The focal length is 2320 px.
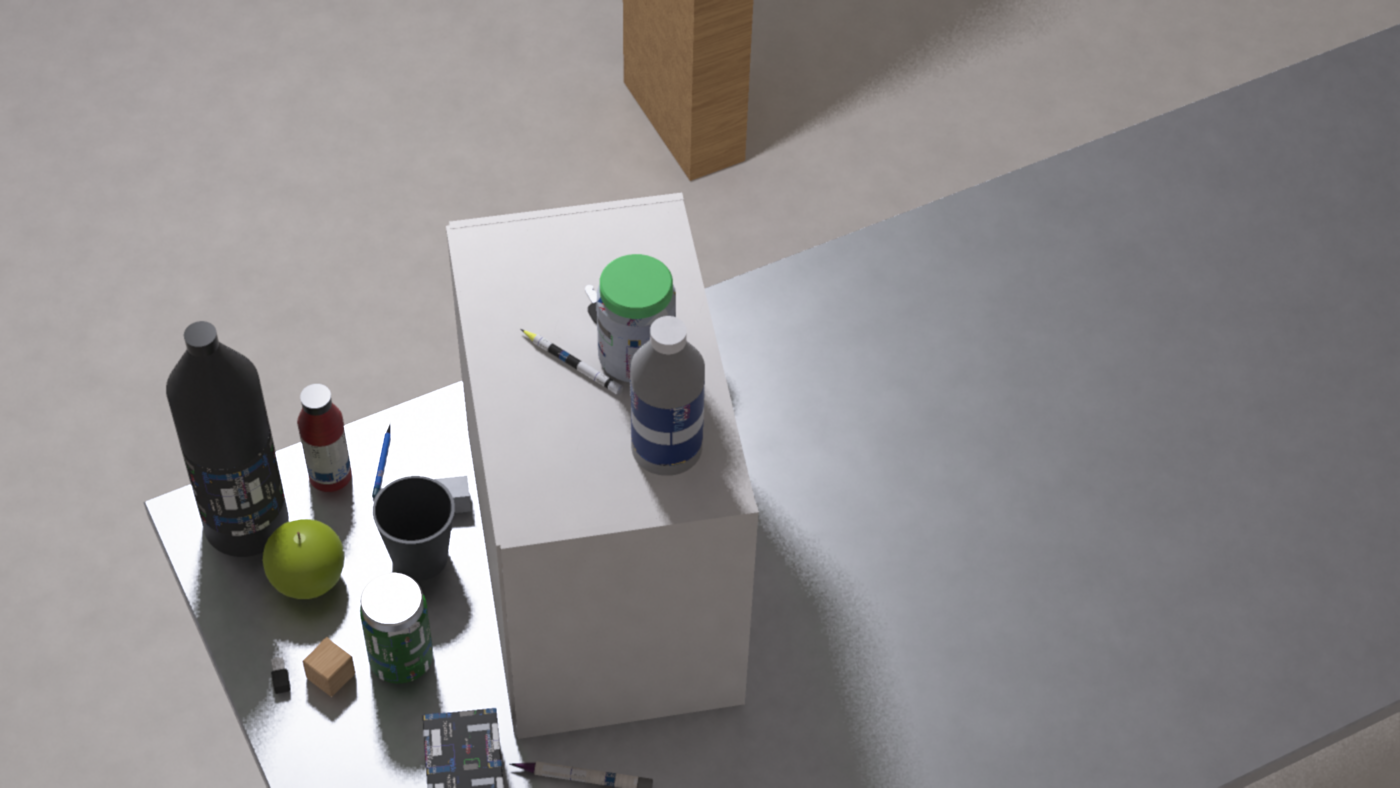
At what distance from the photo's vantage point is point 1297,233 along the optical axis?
8.700ft

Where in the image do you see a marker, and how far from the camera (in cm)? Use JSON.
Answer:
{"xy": [585, 775], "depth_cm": 220.9}

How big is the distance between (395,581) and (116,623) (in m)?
1.254

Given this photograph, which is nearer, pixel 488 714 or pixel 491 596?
pixel 488 714

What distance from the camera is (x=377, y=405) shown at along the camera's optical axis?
3.577 m

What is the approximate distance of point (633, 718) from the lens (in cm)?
225.4

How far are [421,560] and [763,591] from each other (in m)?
0.345

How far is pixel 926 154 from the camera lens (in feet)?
12.839

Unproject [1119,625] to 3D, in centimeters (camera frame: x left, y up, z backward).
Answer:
(-42.2, -23.3, -233.5)

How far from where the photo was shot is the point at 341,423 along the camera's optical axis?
7.701 ft

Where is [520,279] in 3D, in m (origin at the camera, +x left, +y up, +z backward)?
(0.166, 0.106, -2.153)

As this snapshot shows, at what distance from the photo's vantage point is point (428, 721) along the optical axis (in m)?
2.172

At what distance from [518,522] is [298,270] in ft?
6.027

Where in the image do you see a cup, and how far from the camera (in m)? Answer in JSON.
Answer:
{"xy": [415, 524], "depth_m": 2.368}

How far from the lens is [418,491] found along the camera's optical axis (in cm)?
233.4

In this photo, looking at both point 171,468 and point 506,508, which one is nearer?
point 506,508

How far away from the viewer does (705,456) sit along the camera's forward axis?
6.683 feet

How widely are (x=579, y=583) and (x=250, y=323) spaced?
1758mm

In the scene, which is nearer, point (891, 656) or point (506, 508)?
point (506, 508)
